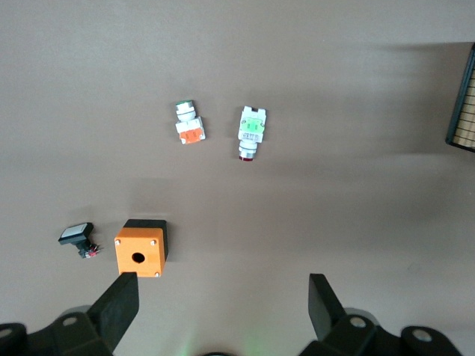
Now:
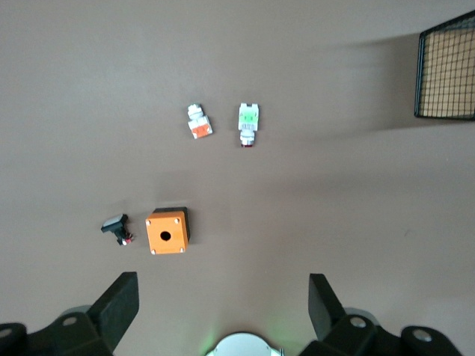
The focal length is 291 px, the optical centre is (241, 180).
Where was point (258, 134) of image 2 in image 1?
[261, 145]
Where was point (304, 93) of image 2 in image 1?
[322, 101]
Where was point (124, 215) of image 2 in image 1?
[89, 224]
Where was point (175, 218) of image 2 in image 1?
[151, 239]
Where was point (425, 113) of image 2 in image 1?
[459, 141]
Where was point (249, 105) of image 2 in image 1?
[254, 109]
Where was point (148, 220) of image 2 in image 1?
[118, 239]
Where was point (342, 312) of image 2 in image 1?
on the gripper
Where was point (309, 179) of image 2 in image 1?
[314, 201]
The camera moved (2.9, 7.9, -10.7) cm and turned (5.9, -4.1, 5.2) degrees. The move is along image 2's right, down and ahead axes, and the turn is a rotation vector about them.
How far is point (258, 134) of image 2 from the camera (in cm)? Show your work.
Match in image 1: (261, 145)
Lens distortion: small
Without the rotation = (261, 145) rotated by (-5.9, 4.1, -5.2) degrees = (280, 172)
Shift in y = 172 - 134 = 38 px
Pixels from centre = 172 - 180 = -8 px
Depth = (focal length * move down - pixels from centre * move ahead) / shift = (291 * 7.9 - (-8) * (-10.7)) / 38 = (2298.9 - 85.6) / 38 = 2213.3 / 38 = 58.2 cm
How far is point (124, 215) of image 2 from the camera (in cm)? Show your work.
Match in image 1: (89, 224)
Lens distortion: small
Without the rotation = (89, 224) rotated by (-5.9, 4.1, -5.2) degrees = (117, 266)
Shift in y = 266 - 215 = 51 px
Pixels from centre = 266 - 180 = 86 px
Depth = (focal length * move down - pixels from centre * move ahead) / shift = (291 * 7.9 - 86 * (-10.7)) / 51 = (2298.9 - (-920.2)) / 51 = 3219.1 / 51 = 63.1 cm
